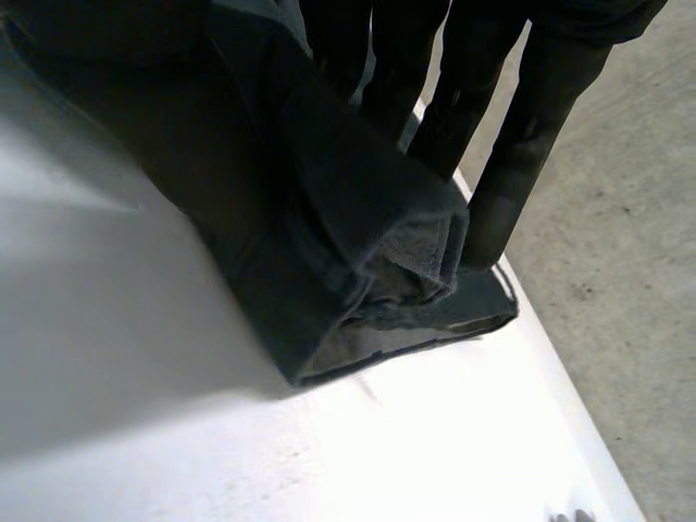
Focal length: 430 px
[request] Do you think pixel (357, 470) or pixel (583, 211) is closer to the camera? Tell me briefly.
[reply] That's pixel (357, 470).
[request] Do you think pixel (559, 373) or pixel (299, 423) is closer to the camera? Tell me briefly.
[reply] That's pixel (299, 423).
[request] Do you think pixel (527, 471) or pixel (599, 328) is closer to the camera? Tell me briefly.
[reply] That's pixel (527, 471).
[request] I want to know how far pixel (690, 352) is from the camera. (in cm) Tell me briefly.
[reply] It's 52.0 cm away.
